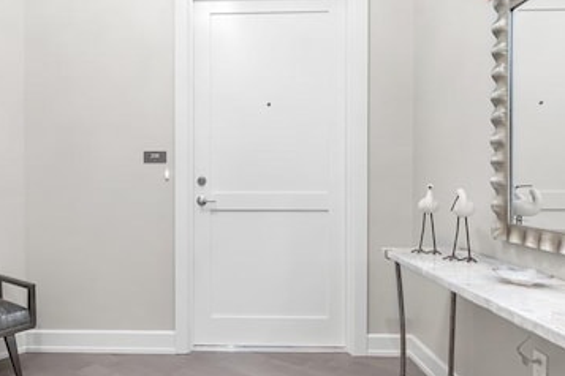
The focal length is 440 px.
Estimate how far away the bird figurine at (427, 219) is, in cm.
193.3
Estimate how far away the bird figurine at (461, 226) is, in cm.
179.2
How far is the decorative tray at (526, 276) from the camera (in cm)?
146.2
